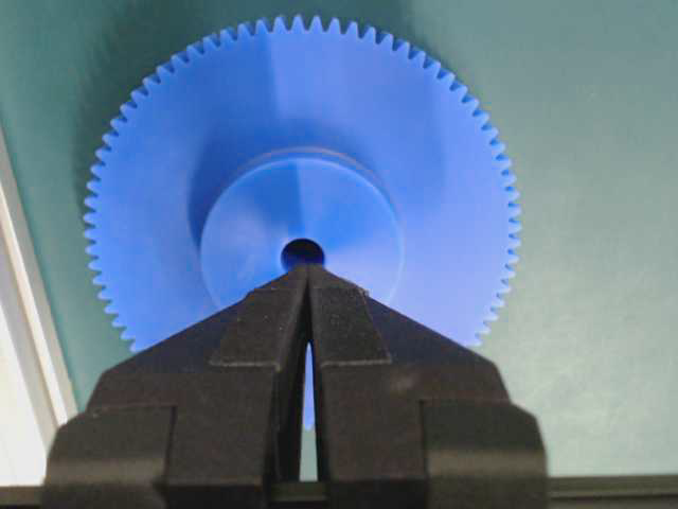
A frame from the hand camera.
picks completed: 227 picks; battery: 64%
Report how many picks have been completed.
227 picks have been completed.

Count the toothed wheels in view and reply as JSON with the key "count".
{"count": 1}

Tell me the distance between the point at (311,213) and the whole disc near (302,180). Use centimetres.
Approximately 0.9cm.

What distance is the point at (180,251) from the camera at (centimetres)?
19.4cm from the camera.

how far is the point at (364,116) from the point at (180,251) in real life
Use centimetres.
Somewhere around 6.5cm.

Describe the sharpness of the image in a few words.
Slightly soft and blurry

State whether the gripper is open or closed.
The gripper is nearly closed, with its fingertips together.

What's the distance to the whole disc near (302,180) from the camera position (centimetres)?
17.9cm or so.

